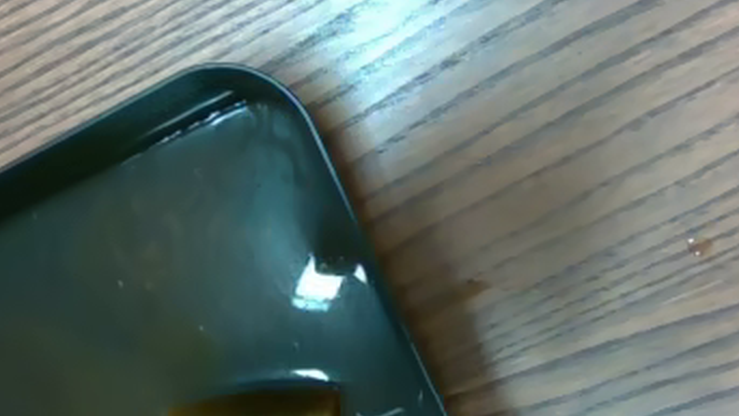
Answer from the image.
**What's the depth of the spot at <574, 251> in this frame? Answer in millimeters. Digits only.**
208

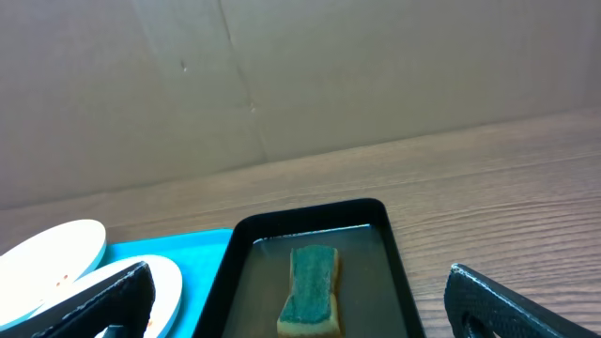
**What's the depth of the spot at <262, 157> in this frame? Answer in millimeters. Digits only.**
650

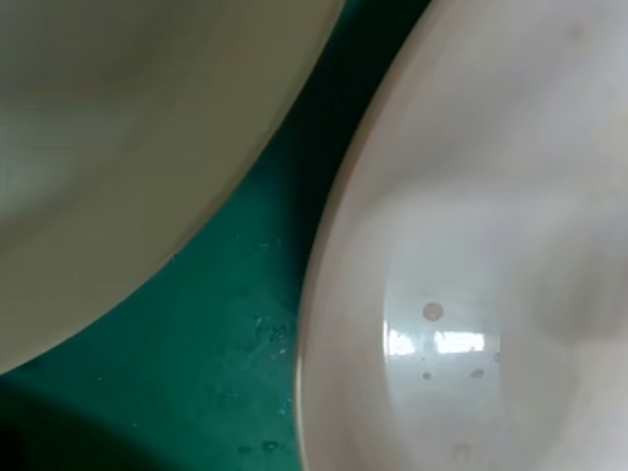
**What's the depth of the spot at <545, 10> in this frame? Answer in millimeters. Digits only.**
87

